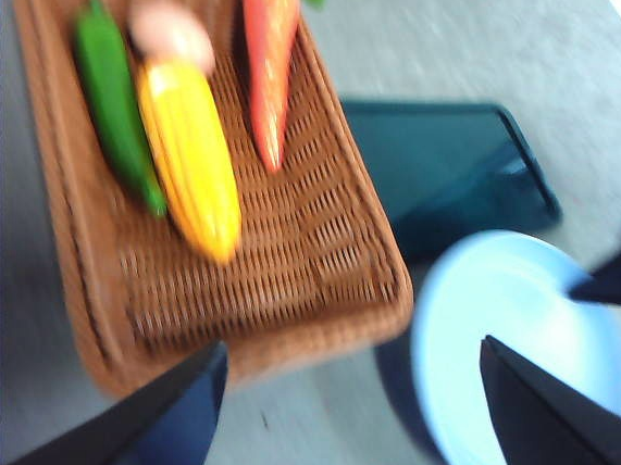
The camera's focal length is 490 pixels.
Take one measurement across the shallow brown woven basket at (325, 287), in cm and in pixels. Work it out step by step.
Physical size: about 19.8 cm
Edges: (48, 190), (351, 137)
Size in pixels = sqrt((351 - 48)^2 + (190 - 137)^2) = 308 px
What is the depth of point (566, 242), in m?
0.548
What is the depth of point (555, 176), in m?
0.598
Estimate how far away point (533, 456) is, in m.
0.093
